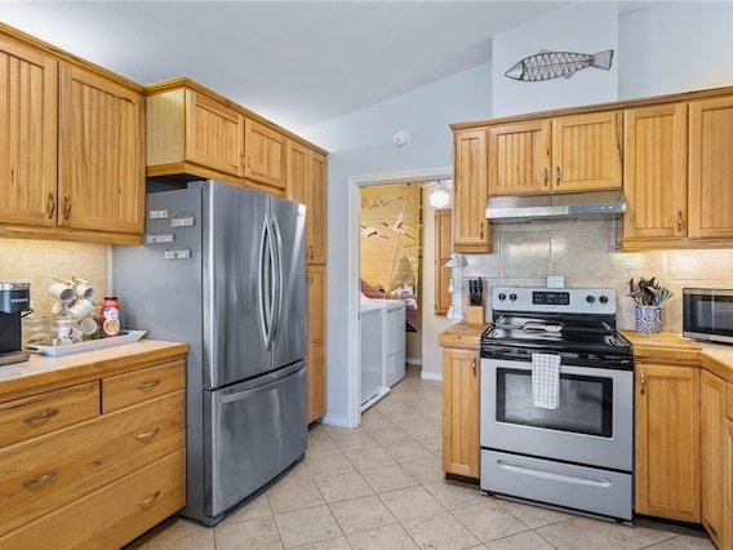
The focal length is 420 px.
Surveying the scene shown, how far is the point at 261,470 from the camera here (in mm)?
2405

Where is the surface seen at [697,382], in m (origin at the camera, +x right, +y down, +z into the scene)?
(1.64, 0.53, 2.10)

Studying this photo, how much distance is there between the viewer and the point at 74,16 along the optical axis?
1.89 meters

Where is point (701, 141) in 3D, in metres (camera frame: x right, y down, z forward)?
(1.81, -0.72, 2.30)

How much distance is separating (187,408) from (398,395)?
8.73ft

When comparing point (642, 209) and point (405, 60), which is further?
point (405, 60)

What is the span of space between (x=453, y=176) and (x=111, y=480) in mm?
2510

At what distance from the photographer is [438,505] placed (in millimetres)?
2355

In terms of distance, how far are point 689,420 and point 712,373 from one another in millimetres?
288

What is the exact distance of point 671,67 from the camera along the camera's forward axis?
104 inches

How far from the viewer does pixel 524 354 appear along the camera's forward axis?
2.34m

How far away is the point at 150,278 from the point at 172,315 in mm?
256

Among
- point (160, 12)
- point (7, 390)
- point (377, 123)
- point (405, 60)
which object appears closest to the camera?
point (7, 390)

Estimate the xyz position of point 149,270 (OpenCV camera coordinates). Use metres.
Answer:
(-1.18, -0.02, 2.27)

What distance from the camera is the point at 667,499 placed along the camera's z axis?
214cm

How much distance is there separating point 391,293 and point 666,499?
12.3ft

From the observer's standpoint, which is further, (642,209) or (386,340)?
(386,340)

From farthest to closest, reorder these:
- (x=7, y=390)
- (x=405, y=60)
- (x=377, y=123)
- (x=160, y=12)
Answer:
1. (x=377, y=123)
2. (x=405, y=60)
3. (x=160, y=12)
4. (x=7, y=390)

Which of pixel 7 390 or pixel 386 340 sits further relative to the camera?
pixel 386 340

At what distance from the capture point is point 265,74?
2.72 m

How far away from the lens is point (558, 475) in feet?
7.50

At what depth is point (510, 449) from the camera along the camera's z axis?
7.82ft

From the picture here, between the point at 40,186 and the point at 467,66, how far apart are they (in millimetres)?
2770
